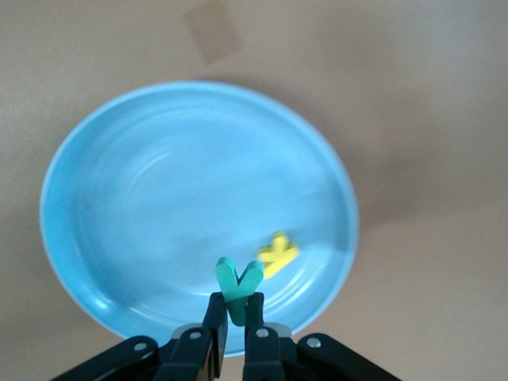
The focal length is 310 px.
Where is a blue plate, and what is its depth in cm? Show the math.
Pixel: (143, 198)
Opposite edges: (41, 224), (355, 198)
Apparent size = √((355 - 41)² + (224 - 198)²) = 315 px
True size ≈ 19.2 cm
Distance = focal length · true size / apparent size = 310 · 19.2 / 315 = 18.9 cm
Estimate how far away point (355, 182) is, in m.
0.209
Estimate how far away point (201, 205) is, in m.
0.206
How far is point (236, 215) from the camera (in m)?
0.210
